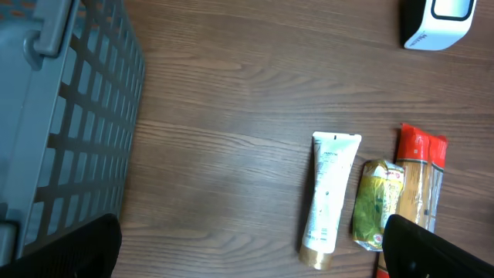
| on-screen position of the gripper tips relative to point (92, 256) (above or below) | above |
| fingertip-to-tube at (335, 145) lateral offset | 5.4 inches to the right |
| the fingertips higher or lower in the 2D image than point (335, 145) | lower |
